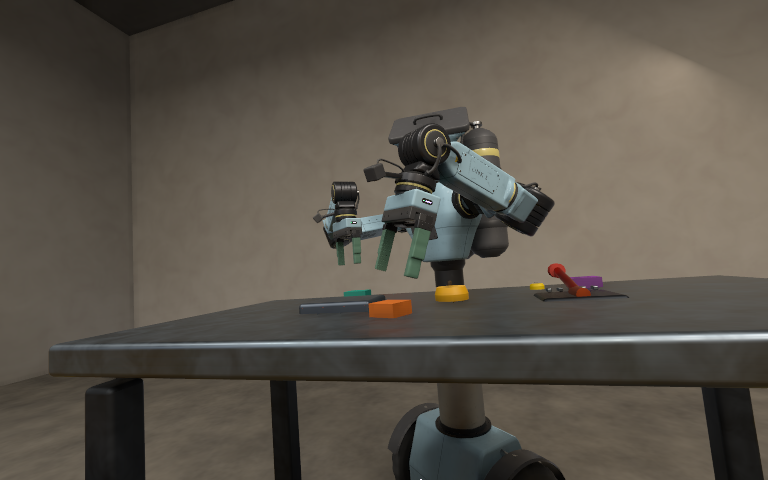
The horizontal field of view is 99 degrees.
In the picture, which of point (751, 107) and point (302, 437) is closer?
point (302, 437)

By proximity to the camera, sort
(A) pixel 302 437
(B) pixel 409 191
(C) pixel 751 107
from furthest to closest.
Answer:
(C) pixel 751 107 > (A) pixel 302 437 > (B) pixel 409 191

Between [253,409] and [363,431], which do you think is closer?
[363,431]

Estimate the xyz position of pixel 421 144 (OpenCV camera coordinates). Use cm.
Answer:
(5.9, -15.1, 52.4)

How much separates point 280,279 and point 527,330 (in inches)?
169.70

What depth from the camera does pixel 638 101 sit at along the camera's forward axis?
11.070 ft

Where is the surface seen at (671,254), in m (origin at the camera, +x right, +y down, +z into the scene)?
(2.803, 0.141, 3.224)

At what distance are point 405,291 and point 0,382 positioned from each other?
14.759 feet

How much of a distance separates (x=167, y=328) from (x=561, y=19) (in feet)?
15.10

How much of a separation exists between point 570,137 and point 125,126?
6275 millimetres

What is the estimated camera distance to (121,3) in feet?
15.54

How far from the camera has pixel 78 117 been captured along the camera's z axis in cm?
453.9

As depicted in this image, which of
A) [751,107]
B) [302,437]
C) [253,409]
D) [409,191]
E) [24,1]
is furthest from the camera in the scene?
[24,1]

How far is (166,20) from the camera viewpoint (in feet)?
16.76

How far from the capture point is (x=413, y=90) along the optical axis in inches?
158.40

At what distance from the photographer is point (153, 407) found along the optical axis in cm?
259.6

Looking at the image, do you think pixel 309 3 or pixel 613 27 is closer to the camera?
pixel 613 27

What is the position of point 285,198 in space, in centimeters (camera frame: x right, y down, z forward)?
(-131.5, -55.4, 441.5)

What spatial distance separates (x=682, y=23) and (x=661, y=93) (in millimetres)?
722

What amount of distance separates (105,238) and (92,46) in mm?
2803

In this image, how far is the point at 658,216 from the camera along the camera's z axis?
3.27 m

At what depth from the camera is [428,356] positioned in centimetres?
35.4

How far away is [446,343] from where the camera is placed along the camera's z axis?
0.35 meters
